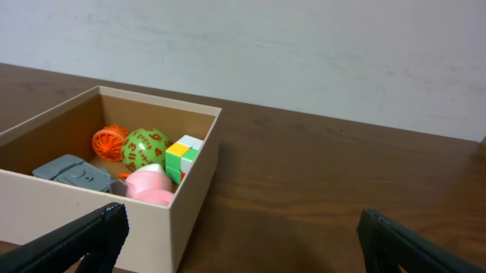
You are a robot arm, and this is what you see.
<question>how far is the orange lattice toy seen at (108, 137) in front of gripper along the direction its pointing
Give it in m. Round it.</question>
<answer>Roughly 0.24 meters.</answer>
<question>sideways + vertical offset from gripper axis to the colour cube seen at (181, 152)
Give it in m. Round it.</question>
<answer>The alignment correction needed for the colour cube seen at (181, 152) in the gripper's frame is 0.08 meters to the left and 0.08 meters down.</answer>
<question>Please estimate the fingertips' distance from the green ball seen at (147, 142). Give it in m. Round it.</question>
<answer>The gap is 0.25 meters.</answer>
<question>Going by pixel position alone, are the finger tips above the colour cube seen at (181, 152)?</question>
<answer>No.</answer>
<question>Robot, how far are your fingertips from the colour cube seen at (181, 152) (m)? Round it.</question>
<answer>About 0.23 meters.</answer>
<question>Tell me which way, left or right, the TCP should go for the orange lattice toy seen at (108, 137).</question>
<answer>I'd say left.</answer>
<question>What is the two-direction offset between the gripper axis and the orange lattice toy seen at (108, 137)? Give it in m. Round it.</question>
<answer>It's 0.19 meters to the left and 0.07 meters down in the gripper's frame.</answer>
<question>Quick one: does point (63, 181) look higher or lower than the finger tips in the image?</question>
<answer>In the image, point (63, 181) appears higher than the finger tips.</answer>
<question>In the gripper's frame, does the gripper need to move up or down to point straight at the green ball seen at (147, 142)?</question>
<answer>For pointing at the green ball seen at (147, 142), the required vertical shift in the end effector's frame is down.</answer>
